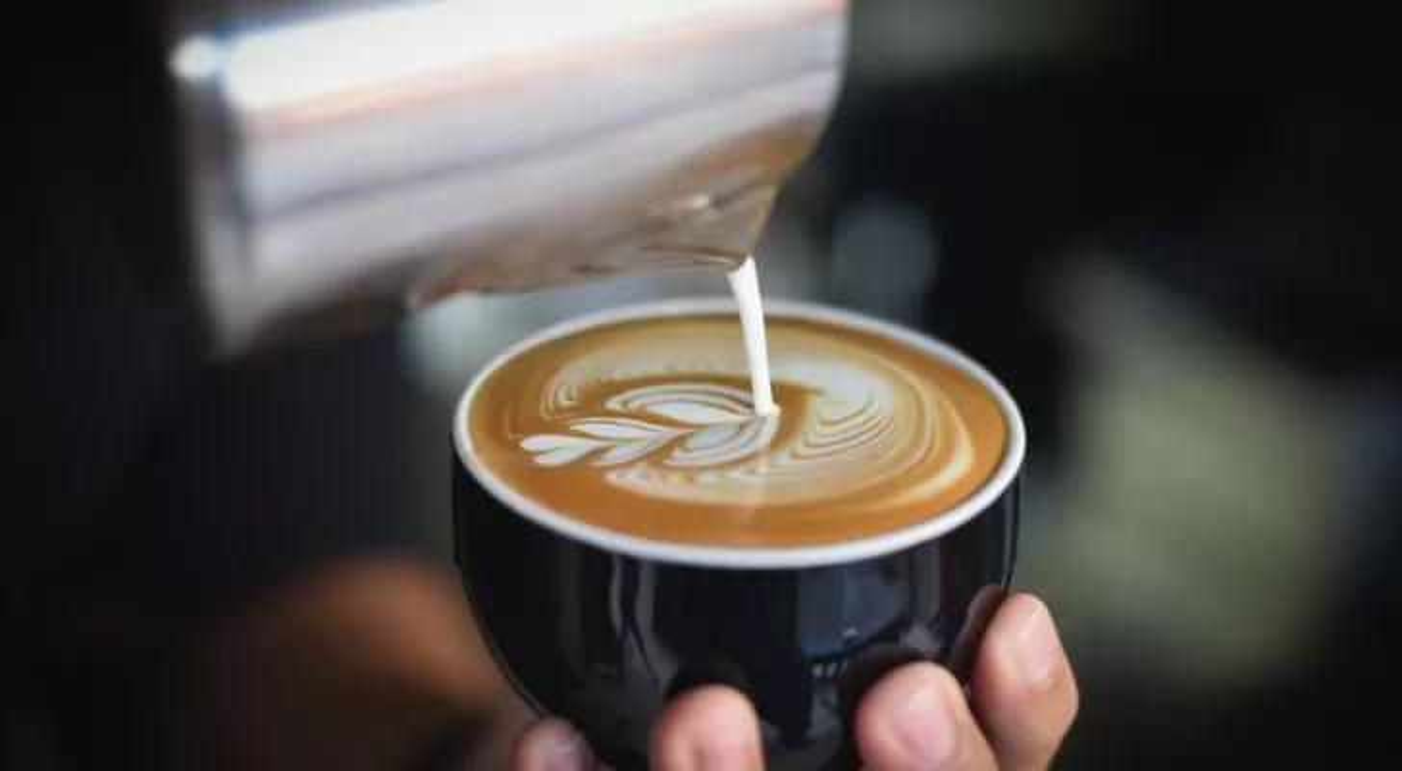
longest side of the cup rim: 97 millimetres
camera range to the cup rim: 368 millimetres
